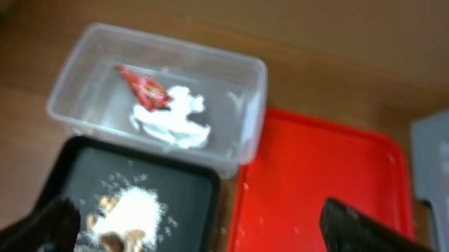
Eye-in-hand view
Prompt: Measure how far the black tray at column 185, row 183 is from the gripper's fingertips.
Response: Close to 35.3 centimeters.

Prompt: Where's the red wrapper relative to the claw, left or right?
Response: My answer: left.

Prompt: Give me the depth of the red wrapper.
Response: Looks like 47.2 centimeters.

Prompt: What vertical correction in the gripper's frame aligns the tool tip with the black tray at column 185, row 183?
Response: It's 21.8 centimeters down in the gripper's frame.

